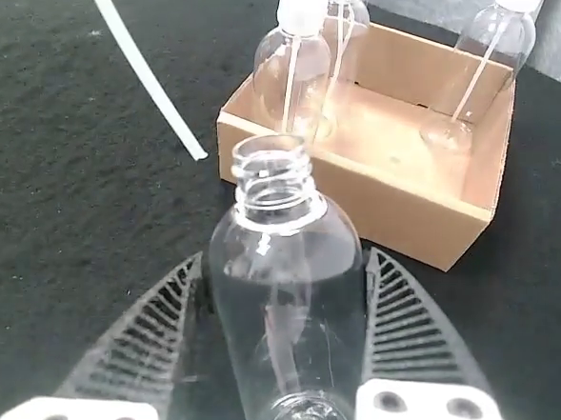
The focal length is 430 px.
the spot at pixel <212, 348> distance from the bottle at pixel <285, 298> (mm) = 109
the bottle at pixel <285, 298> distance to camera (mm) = 110
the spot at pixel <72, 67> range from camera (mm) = 337
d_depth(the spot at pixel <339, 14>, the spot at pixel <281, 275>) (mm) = 138
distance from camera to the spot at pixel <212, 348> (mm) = 204
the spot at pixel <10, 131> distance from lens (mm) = 289
